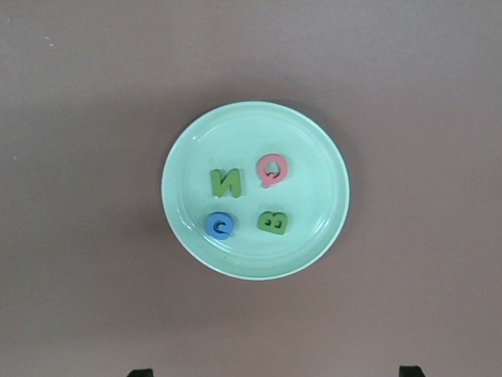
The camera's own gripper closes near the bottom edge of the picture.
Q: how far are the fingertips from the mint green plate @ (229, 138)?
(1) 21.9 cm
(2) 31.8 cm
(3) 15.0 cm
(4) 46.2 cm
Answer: 2
